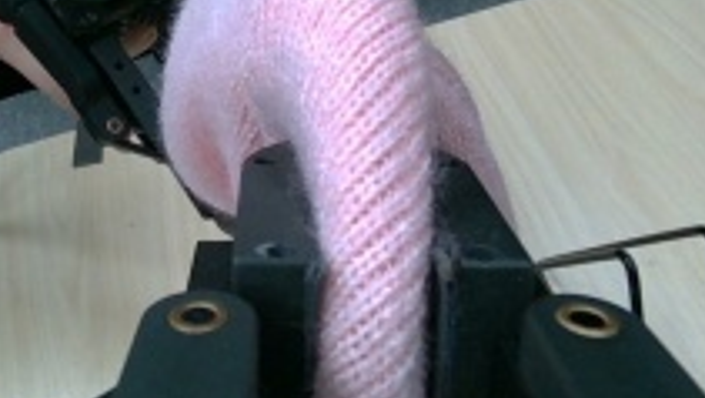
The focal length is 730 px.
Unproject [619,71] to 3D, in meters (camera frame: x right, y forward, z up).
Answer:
(0.180, 0.509, 0.087)

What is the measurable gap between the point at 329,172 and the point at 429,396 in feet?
0.091

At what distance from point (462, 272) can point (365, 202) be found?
0.042 ft

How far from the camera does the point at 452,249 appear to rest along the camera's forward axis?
82 mm

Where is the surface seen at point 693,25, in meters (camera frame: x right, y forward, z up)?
(0.238, 0.529, 0.123)

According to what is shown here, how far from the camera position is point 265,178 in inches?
3.70

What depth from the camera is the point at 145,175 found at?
49.2cm

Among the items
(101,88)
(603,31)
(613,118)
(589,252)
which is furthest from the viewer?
(603,31)

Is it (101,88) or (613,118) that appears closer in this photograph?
(101,88)

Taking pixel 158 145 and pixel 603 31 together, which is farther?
pixel 603 31

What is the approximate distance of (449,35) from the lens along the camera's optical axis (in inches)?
21.50

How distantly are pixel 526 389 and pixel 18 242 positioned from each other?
463 millimetres

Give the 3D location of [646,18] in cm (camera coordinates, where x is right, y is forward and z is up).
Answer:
(20.9, 53.6, 13.0)

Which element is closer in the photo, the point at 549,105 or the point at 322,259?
the point at 322,259

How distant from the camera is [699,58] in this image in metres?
0.509

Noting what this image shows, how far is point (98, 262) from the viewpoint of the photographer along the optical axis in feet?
1.495

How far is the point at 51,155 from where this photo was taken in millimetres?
511

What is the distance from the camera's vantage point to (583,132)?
48.2 cm

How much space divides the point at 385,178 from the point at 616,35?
498 mm

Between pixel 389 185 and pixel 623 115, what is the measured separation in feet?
1.455

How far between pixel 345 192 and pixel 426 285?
0.54 inches

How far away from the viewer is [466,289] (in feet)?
0.259

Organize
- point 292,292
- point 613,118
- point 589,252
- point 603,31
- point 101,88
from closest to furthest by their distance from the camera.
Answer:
point 292,292 < point 101,88 < point 589,252 < point 613,118 < point 603,31
